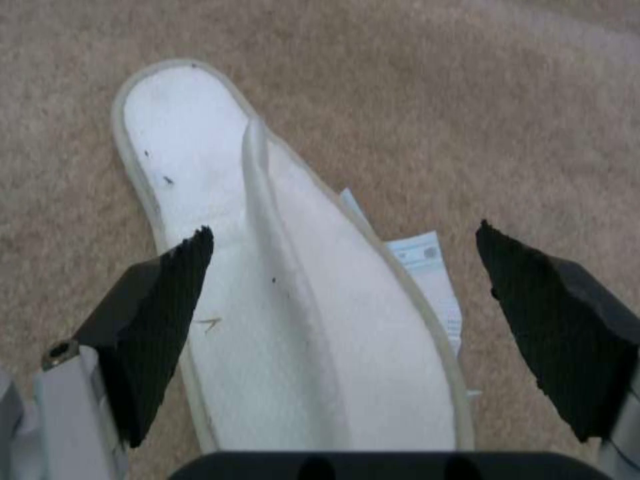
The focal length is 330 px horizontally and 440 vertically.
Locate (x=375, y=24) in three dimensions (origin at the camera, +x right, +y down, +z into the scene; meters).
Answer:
(0.056, -0.159, 0.321)

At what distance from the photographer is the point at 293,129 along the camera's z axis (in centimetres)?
24.9

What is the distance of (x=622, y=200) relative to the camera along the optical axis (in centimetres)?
26.0

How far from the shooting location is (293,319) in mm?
168

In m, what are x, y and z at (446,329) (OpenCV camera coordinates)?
(0.072, 0.039, 0.183)

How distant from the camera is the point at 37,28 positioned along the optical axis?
25.7 cm

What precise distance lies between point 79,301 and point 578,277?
0.220 m

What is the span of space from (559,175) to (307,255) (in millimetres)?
223

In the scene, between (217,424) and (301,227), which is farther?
(301,227)

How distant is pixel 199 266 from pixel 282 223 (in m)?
0.077

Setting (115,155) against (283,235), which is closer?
(283,235)

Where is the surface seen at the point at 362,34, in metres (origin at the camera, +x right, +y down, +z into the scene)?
(0.042, -0.147, 0.311)

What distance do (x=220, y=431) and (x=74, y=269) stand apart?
0.357 ft

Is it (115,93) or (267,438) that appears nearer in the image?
(267,438)

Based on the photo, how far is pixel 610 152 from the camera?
282 mm

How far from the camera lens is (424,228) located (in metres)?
0.225

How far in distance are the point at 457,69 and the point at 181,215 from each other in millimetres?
265

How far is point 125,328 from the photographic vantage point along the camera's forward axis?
7.4 cm

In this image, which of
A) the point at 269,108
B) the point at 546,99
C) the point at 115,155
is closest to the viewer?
the point at 115,155

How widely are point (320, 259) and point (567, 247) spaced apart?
187mm

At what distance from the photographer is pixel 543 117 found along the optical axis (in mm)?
292

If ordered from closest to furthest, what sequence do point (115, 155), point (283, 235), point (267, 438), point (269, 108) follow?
point (267, 438), point (283, 235), point (115, 155), point (269, 108)

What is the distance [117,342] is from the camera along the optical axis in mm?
71
